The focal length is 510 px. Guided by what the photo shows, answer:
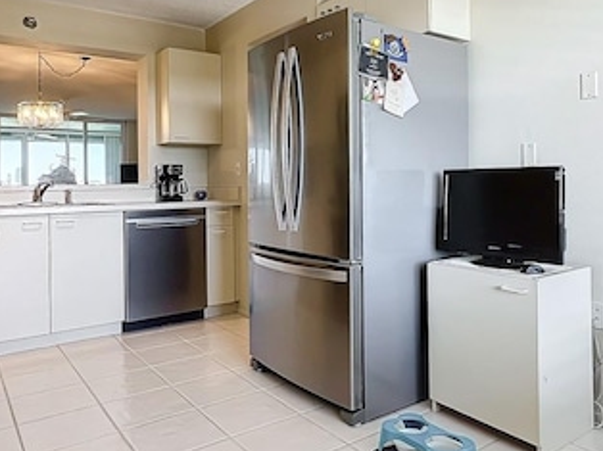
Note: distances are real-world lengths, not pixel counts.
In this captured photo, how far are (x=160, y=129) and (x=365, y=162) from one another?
8.48 feet

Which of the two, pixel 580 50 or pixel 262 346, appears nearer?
pixel 580 50

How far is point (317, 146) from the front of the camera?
244 centimetres

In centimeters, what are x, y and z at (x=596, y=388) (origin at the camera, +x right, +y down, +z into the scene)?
(130, 71, 235)

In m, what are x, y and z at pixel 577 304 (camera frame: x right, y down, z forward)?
(1.14, 0.31, 2.17)

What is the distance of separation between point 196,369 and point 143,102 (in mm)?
2395

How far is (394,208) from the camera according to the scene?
242cm

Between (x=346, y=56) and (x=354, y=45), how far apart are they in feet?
0.20

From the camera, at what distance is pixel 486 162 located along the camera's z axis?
2.64 meters

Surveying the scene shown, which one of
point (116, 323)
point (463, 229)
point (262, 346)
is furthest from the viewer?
point (116, 323)

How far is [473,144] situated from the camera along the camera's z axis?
8.83 ft

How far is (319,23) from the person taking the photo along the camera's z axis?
2350 millimetres

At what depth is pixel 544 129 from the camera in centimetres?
240

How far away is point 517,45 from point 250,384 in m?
2.24

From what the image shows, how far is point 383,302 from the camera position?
95.1 inches

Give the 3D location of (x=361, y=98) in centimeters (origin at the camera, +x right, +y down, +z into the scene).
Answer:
(27, -58, 227)

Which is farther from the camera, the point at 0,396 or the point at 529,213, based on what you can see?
the point at 0,396

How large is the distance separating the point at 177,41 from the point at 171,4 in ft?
1.76

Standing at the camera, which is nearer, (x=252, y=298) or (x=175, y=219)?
(x=252, y=298)

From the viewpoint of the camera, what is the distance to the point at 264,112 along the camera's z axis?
9.14ft

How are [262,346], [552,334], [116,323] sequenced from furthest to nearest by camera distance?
[116,323] > [262,346] > [552,334]

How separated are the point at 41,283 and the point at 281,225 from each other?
1843 millimetres

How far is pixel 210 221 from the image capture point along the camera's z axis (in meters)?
4.17
